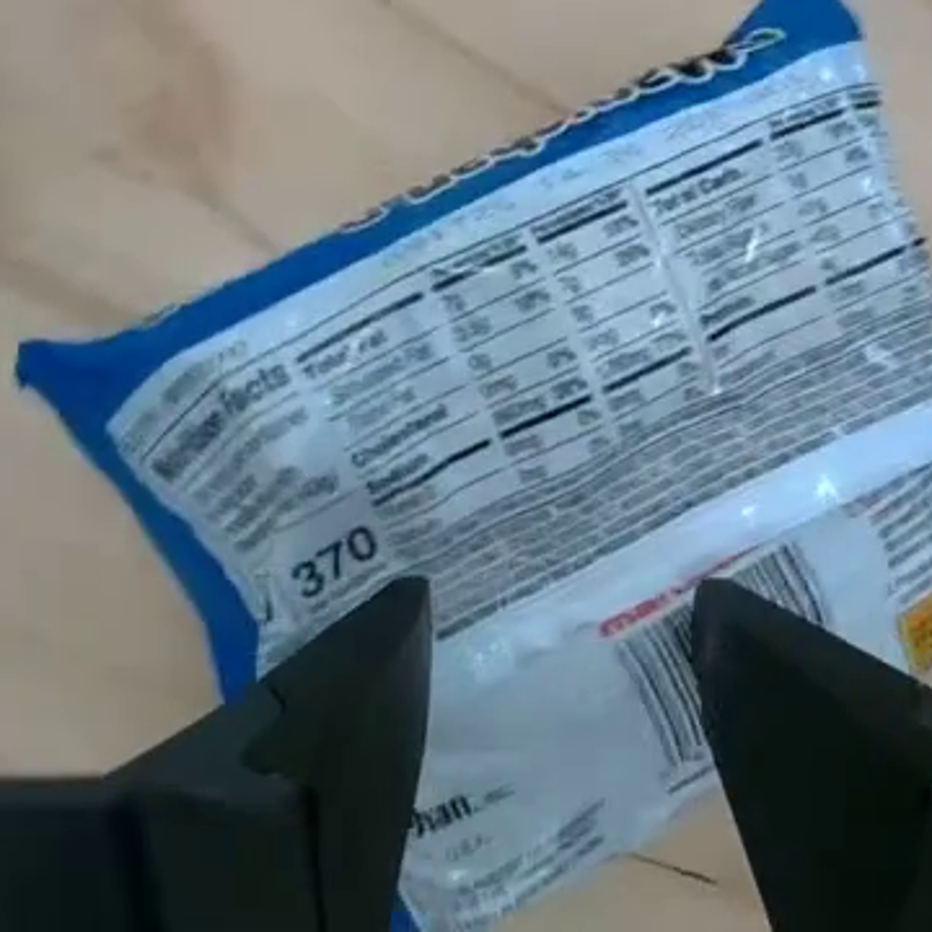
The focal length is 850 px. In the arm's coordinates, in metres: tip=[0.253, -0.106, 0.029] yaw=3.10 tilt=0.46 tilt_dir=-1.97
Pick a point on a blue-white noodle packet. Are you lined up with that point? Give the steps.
Blue-white noodle packet: pixel (552, 389)
Where the gripper would land: (550, 608)
Offset right in the image ≈ 0.000 m
Offset up in the image ≈ 0.031 m
Image right, in the arm's axes = (cos(yaw), sin(yaw)) = (cos(3.10), sin(3.10)) = (-0.999, 0.042)
Image up, in the arm's axes = (-sin(yaw), cos(yaw)) = (-0.042, -0.999)
Move = offset right · image right + offset up · image up = 0.000 · (-0.999, 0.042) + 0.031 · (-0.042, -0.999) = (-0.001, -0.031) m
Target = tip + move = (0.253, -0.106) + (-0.001, -0.031) = (0.252, -0.137) m
Length of the move = √((-0.001)² + (-0.031)²) = 0.031 m
Lined up (within 0.02 m)? 0.031 ≥ 0.02, so no
